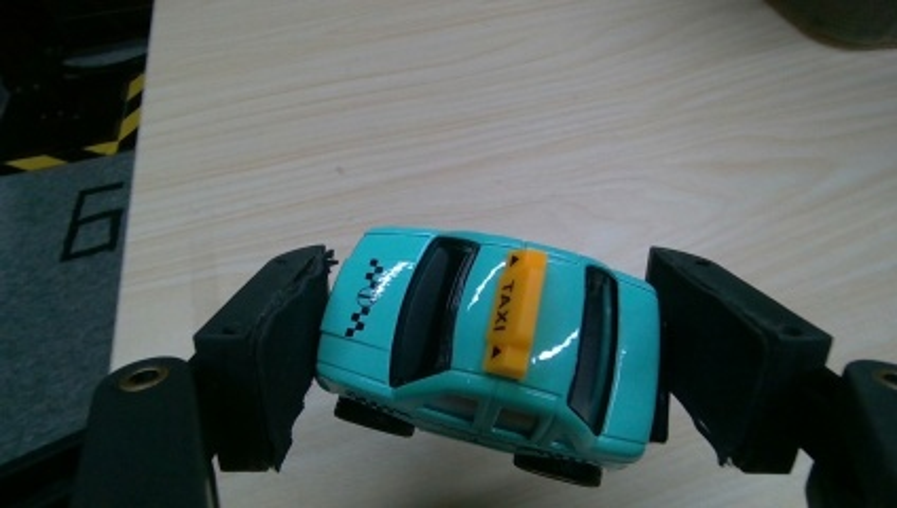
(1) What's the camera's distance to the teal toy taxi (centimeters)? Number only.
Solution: 6.9
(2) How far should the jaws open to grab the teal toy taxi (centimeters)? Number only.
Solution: 3.4
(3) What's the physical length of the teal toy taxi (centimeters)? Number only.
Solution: 5.7
